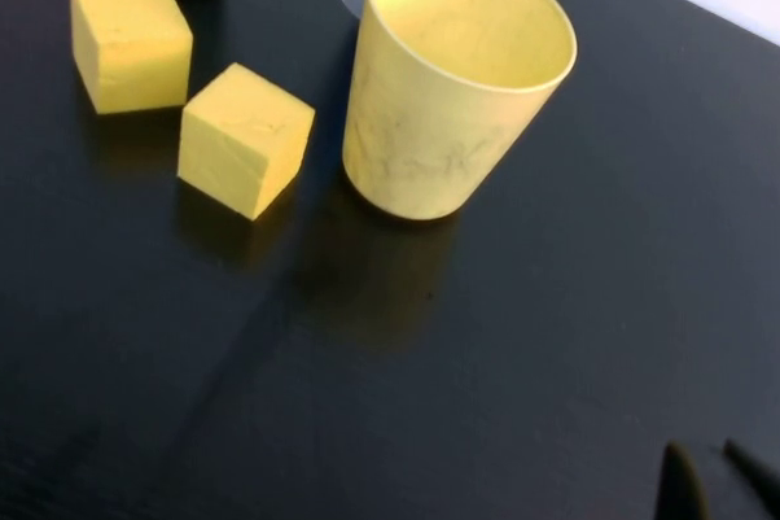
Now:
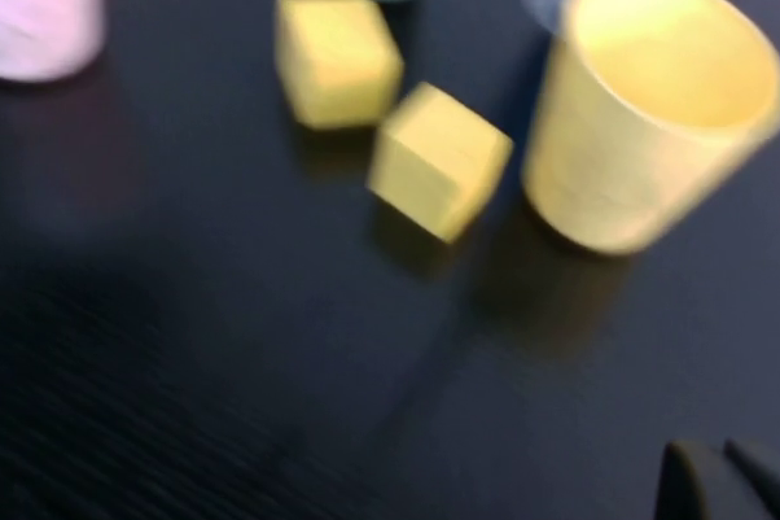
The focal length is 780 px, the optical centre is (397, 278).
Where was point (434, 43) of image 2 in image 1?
[237, 26]
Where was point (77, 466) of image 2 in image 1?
out of view
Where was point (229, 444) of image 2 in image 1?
[22, 457]
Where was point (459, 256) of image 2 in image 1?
[275, 237]
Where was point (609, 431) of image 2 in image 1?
[442, 398]
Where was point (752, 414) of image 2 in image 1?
[577, 367]
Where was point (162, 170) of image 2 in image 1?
out of view
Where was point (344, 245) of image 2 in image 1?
[148, 234]
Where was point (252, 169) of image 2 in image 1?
[36, 159]
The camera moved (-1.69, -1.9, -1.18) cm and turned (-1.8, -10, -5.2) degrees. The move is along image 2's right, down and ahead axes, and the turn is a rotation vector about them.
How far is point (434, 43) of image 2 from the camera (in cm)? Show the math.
Match in image 1: (237, 26)
Lens distortion: small
With the camera's turn undone = (237, 26) rotated by (1.8, 10, 5.2) degrees = (398, -4)
Parallax in y = -4 − 43 = -47 px
Pixels from centre = -4 − 278 = -282 px
Depth = (focal length × move down − pixels from centre × move ahead) ÷ parallax = (780 × (-1.9) − (-282) × (-1.18)) ÷ (-47) = (-1482 − 332.76) ÷ (-47) = -1814.76 ÷ (-47) = 38.6 cm
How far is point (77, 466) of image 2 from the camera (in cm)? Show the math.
Match in image 1: out of view, so can't triangulate
Depth by eye ≈ 25.4 cm
